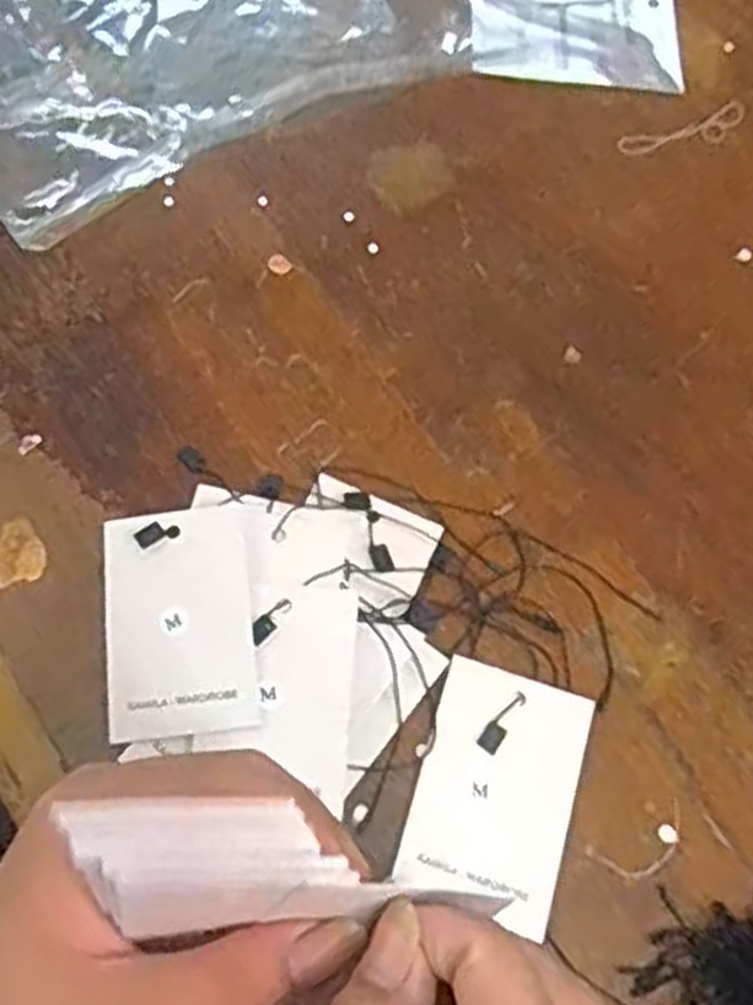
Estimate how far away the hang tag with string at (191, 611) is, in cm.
34.1
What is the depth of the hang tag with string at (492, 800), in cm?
32.7
